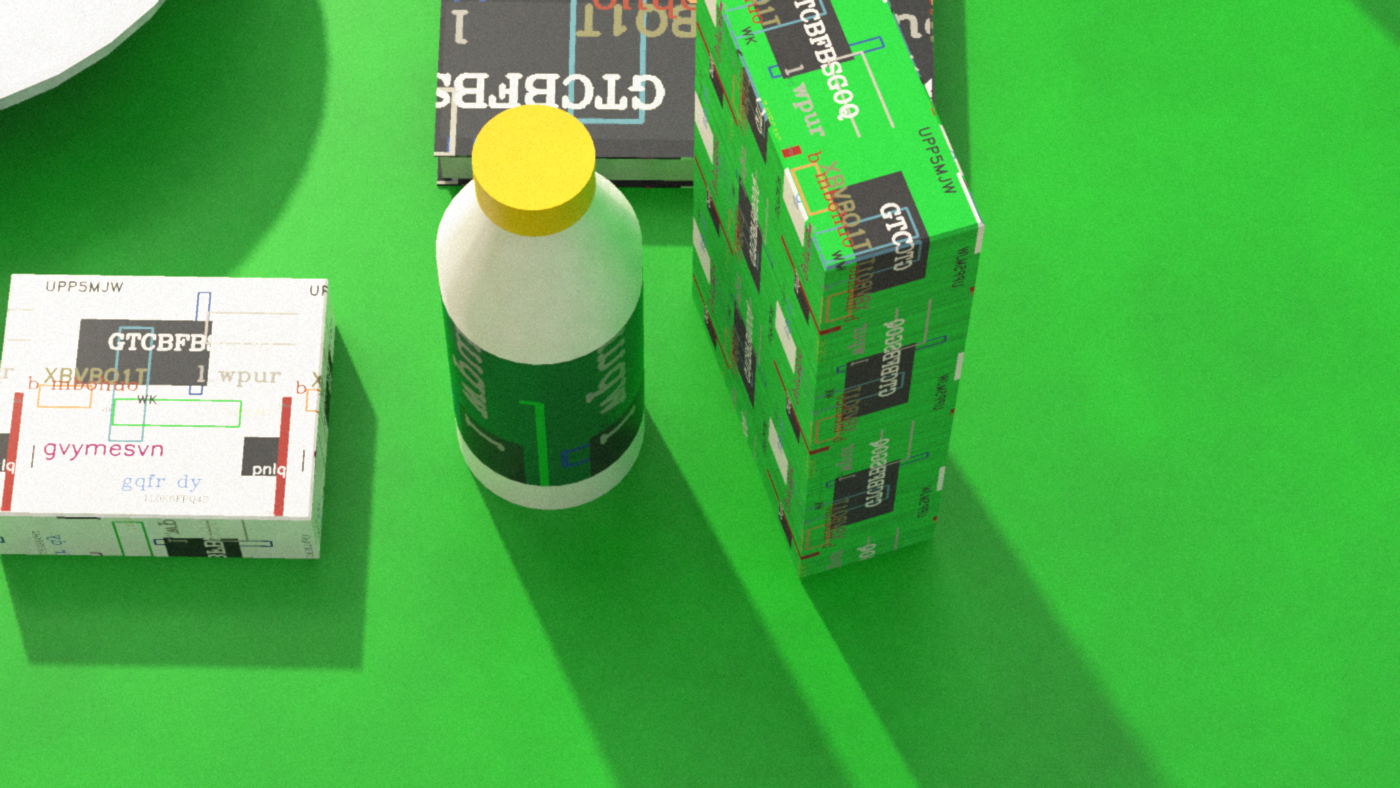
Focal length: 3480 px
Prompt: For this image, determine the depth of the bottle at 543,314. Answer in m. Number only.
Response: 0.869

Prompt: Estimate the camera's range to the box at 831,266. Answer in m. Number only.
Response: 0.800

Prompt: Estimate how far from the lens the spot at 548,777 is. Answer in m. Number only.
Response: 0.928

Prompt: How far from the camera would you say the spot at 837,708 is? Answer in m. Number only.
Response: 0.937

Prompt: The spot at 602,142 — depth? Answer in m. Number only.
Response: 0.998

